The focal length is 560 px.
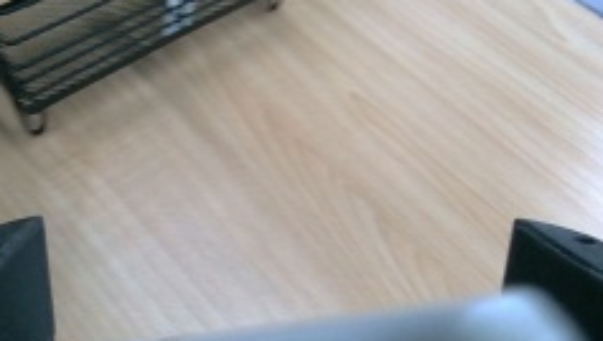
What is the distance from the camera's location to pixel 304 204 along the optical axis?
0.307 metres

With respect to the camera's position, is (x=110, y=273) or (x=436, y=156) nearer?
(x=110, y=273)

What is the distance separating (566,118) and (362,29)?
14.4 centimetres

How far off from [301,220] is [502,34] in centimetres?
22.4

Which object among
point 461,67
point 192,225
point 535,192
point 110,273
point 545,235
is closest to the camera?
point 545,235

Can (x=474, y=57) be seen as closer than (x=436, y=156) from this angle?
No

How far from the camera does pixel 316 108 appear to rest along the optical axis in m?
0.351

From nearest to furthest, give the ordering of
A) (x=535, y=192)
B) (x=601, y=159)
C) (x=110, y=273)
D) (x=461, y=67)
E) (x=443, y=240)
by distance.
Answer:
1. (x=110, y=273)
2. (x=443, y=240)
3. (x=535, y=192)
4. (x=601, y=159)
5. (x=461, y=67)

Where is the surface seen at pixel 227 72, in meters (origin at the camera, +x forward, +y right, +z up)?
(0.356, -0.048, 0.062)

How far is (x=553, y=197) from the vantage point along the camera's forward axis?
34.1 cm

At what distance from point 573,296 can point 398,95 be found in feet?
0.966

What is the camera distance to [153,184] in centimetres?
29.7

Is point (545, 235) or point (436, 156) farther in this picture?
point (436, 156)

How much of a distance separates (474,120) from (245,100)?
0.144 metres

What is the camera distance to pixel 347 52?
15.20 inches

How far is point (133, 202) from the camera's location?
28.9 cm

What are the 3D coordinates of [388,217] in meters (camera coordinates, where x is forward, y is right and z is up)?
(0.311, 0.046, -0.026)

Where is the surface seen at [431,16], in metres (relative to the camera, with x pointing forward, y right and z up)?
(0.423, 0.091, 0.110)

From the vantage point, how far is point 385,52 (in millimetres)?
392

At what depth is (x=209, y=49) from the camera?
36.6 cm

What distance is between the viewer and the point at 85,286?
0.256 metres

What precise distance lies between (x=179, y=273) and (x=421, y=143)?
16.7 cm

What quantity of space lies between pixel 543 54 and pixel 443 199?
15.8cm
